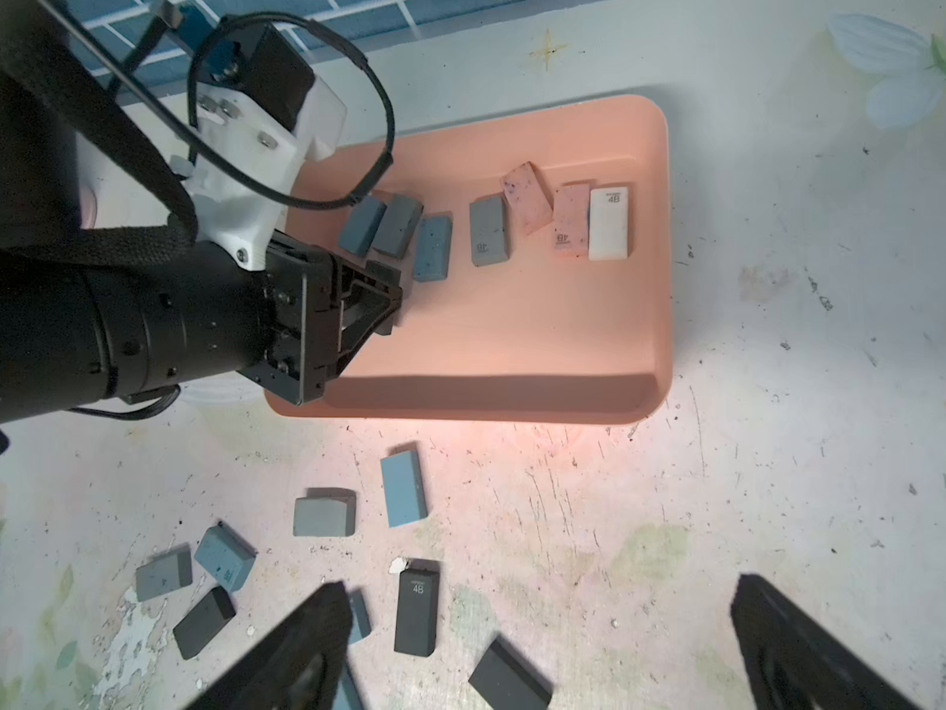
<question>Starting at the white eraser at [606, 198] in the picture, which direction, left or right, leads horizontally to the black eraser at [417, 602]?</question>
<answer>left</answer>
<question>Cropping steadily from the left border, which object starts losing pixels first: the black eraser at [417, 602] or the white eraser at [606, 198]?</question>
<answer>the black eraser</answer>
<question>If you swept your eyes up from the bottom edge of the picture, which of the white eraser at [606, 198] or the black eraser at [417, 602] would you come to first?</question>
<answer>the black eraser</answer>
